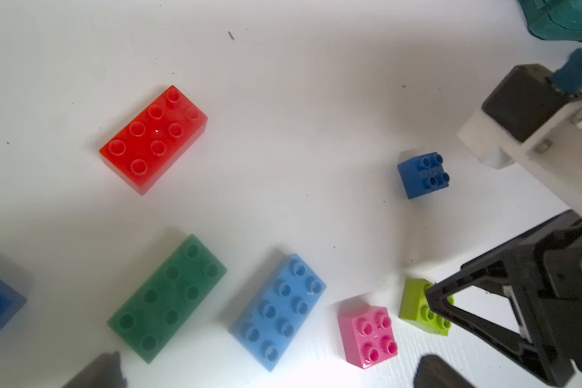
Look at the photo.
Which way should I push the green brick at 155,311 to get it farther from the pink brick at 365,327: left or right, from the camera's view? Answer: left
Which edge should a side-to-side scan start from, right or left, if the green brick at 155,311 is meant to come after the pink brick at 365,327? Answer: right
